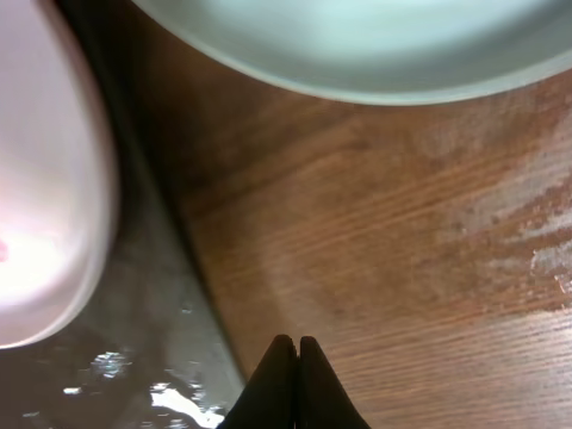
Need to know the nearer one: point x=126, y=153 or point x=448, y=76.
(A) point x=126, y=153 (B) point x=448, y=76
(B)
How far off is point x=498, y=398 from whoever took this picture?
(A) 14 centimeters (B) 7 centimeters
(A)
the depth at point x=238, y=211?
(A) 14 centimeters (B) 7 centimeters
(A)
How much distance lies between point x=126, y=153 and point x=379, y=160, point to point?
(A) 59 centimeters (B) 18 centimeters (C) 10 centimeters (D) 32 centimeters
(C)
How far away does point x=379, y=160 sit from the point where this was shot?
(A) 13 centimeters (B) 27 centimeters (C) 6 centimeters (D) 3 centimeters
(A)
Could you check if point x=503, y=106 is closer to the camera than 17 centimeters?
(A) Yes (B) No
(A)
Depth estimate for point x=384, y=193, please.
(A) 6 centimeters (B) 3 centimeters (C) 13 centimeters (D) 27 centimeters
(C)
